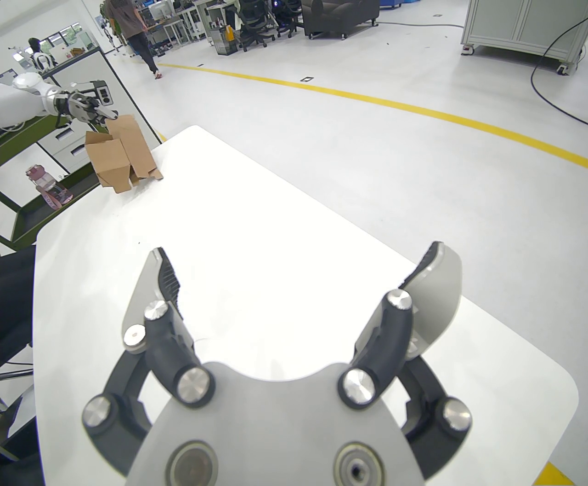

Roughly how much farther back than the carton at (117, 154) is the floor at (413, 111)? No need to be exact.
4 feet farther.
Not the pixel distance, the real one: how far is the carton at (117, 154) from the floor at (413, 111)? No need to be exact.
Around 6 feet, point to point.
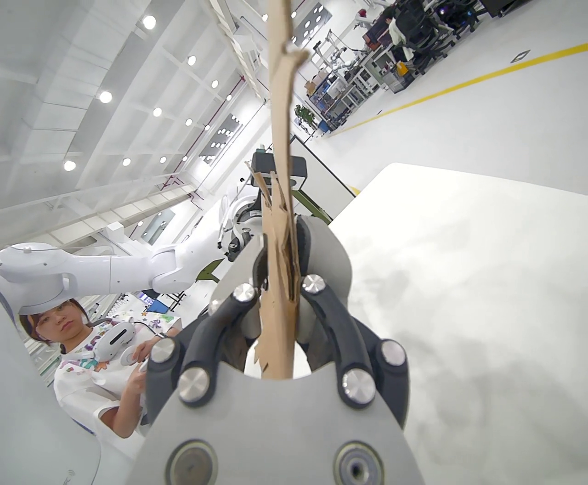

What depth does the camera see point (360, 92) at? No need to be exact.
Somewhere near 14 feet.
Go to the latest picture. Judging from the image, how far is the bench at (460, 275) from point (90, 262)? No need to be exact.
It's about 2 feet.
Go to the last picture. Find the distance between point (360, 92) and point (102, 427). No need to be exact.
17 feet or so.
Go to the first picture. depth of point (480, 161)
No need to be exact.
The depth is 4 feet.
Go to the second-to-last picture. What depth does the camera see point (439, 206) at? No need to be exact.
Estimated at 4 feet.
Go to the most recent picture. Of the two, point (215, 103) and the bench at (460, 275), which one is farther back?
It would be point (215, 103).
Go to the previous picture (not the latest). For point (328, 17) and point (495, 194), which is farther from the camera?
Point (328, 17) is deeper.
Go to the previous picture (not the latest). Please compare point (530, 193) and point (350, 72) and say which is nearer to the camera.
Point (530, 193) is in front.
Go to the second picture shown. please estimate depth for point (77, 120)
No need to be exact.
That's 12 feet.
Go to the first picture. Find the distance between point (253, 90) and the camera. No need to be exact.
8 feet, roughly.
